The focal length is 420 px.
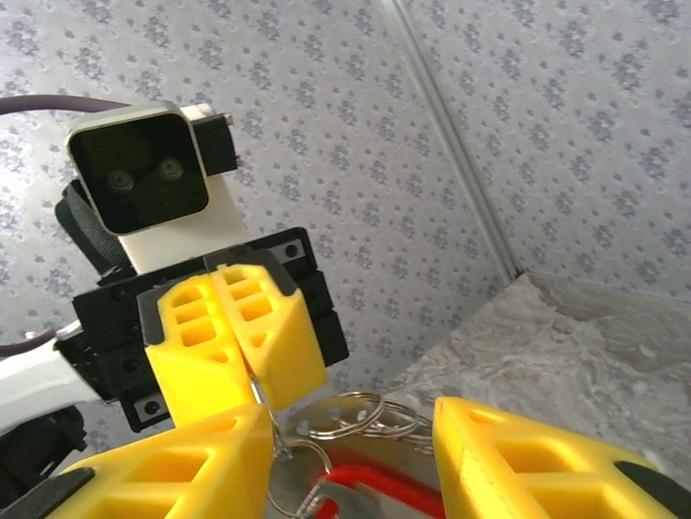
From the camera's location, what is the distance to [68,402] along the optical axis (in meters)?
0.32

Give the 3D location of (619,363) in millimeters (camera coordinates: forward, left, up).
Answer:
(605, -395, -150)

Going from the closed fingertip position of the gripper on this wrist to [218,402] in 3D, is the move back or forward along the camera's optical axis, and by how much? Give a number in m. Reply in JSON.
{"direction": "forward", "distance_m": 0.024}

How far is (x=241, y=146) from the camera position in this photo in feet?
2.46

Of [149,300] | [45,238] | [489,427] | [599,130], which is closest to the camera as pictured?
[489,427]

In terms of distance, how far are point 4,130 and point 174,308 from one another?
2.273 ft

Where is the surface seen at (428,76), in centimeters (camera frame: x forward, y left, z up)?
(84.0, -16.2, 36.8)

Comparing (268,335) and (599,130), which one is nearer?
(268,335)

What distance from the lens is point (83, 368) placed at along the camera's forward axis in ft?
0.95

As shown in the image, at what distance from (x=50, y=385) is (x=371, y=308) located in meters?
0.63

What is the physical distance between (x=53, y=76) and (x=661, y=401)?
0.97 meters

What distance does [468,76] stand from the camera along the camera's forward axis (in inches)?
30.48

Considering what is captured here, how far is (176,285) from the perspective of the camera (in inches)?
6.19

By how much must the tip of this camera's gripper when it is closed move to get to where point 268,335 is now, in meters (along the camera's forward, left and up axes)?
(0.030, 0.024, 0.013)

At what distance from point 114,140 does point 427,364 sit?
2.498 ft

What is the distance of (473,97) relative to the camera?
2.607 feet

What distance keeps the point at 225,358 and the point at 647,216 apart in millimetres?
714

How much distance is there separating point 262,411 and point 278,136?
738mm

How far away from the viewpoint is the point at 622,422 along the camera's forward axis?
1.734 feet

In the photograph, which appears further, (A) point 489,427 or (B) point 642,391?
(B) point 642,391

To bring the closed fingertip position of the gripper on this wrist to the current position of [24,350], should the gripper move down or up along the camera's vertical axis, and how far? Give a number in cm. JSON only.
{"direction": "down", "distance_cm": 3.5}

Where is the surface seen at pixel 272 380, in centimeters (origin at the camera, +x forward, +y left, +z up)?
(11.7, 2.1, -3.3)

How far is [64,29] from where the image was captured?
2.082 feet

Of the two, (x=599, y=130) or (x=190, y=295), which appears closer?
(x=190, y=295)

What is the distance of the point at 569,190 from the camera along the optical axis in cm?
72.9

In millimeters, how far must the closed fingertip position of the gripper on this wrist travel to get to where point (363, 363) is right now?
819

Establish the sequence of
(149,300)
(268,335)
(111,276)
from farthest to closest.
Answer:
(111,276) > (149,300) > (268,335)
